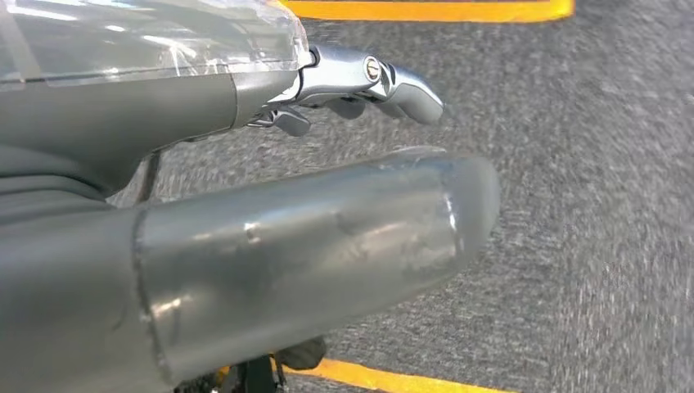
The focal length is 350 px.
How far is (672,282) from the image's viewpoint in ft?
0.741

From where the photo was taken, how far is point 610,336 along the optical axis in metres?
0.229

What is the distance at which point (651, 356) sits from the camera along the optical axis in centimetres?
22.3

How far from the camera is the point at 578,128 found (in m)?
0.252

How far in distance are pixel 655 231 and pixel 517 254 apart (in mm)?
88

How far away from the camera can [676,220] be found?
23.0 centimetres

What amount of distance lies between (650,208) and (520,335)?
12.1 cm

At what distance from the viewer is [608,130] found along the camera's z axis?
0.247 meters

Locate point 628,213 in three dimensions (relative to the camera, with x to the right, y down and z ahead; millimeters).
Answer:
(190, 13, 236)

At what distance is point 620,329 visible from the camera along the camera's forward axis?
0.748ft

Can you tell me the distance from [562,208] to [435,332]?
0.125 m

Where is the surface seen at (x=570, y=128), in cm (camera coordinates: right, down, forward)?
(16.1, -4.7, 25.3)

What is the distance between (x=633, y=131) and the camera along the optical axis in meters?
0.244

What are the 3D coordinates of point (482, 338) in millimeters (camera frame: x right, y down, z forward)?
(93, 100, 243)

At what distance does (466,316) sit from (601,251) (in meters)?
0.101

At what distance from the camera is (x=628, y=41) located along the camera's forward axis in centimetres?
25.3

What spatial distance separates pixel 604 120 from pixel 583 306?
0.131 metres

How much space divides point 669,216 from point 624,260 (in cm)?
4.1
